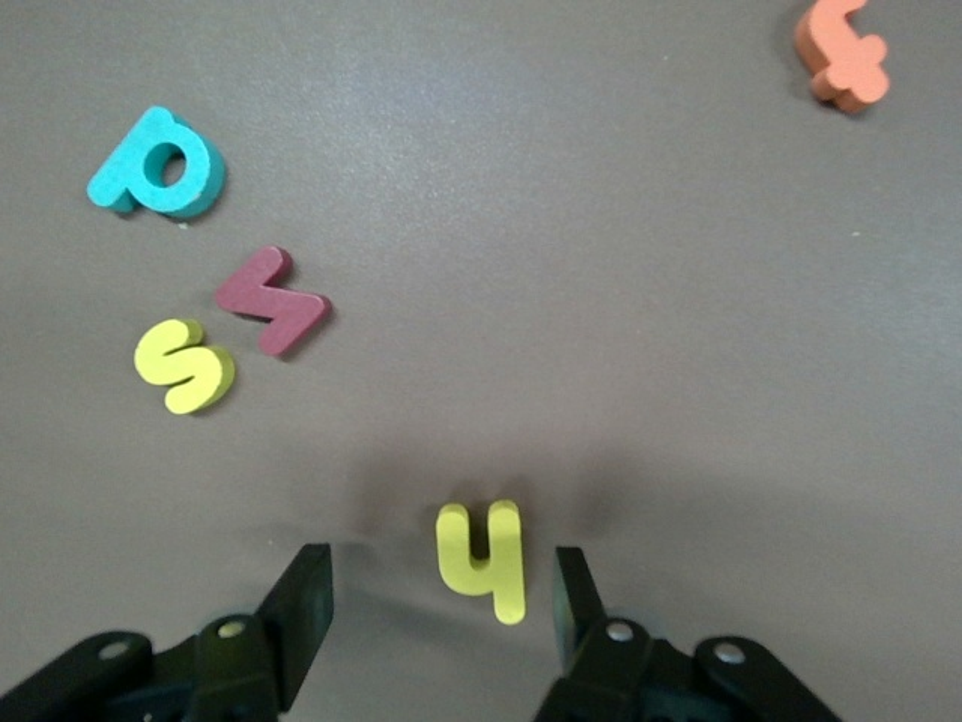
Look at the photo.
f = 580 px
Operator: Sideways distance, fingertips to the dark red letter near (272, 300)?
A. 0.046 metres to the left
B. 0.046 metres to the right
Robot: A
Operator: Shift the hand to face the teal letter near (154, 163): how much over and up or down?
A. 0.078 metres to the right / 0.114 metres up
B. 0.078 metres to the right / 0.114 metres down
C. 0.078 metres to the left / 0.114 metres down
D. 0.078 metres to the left / 0.114 metres up
Robot: D
Operator: How far should the end effector advance along its axis to be level with the teal letter near (154, 163) in m?
Robot: 0.006 metres
Operator: Which way, up or down in the wrist camera picture, should the jaws move so they point straight at the dark red letter near (272, 300)?
A. down
B. up
Robot: B
Operator: please estimate depth for the dark red letter near (272, 300)
A. 0.155 metres
B. 0.105 metres
Robot: A
